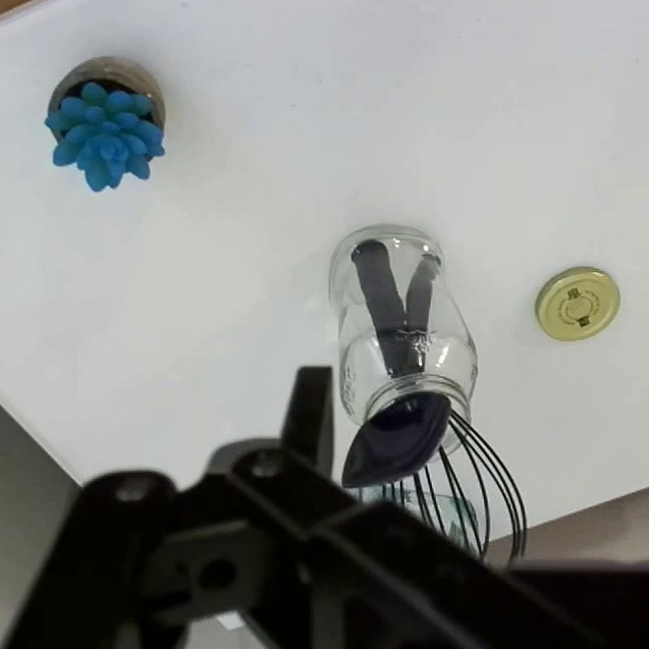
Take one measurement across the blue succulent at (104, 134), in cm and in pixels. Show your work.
Real size ≈ 5.3 cm
Edge pixels: (89, 83), (119, 182)
Size in pixels = √((119 − 89)² + (182 − 83)²) = 103 px
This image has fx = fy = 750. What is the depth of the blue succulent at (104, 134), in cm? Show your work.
Depth = focal length × real size ÷ size in pixels = 750 × 5.3 ÷ 103 = 38.6 cm
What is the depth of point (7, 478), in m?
1.133
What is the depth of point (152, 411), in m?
0.598
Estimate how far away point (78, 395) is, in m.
0.582
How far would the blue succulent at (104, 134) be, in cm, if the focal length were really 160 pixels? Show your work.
Depth = focal length × real size ÷ size in pixels = 160 × 5.3 ÷ 103 = 8.2 cm
